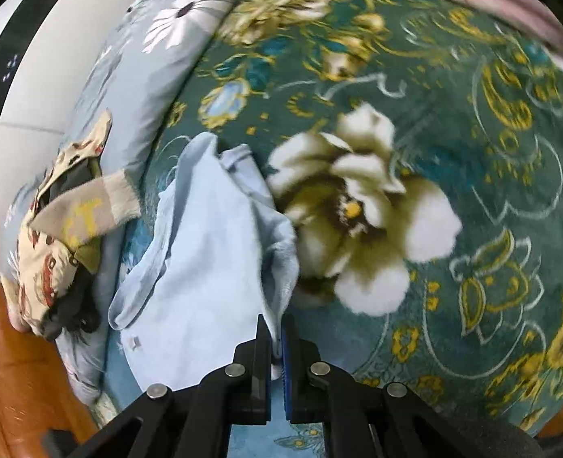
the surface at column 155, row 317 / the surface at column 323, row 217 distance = 24.9 cm
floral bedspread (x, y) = column 455, row 148
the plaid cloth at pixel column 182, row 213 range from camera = not in this picture
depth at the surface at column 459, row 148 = 13.6 cm
